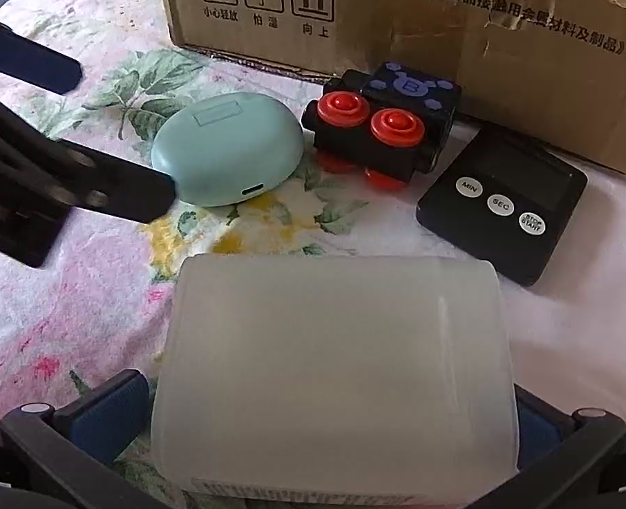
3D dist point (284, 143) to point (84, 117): 0.111 meters.
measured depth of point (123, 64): 0.254 meters.
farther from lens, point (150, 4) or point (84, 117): Point (150, 4).
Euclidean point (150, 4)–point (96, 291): 0.211 meters.
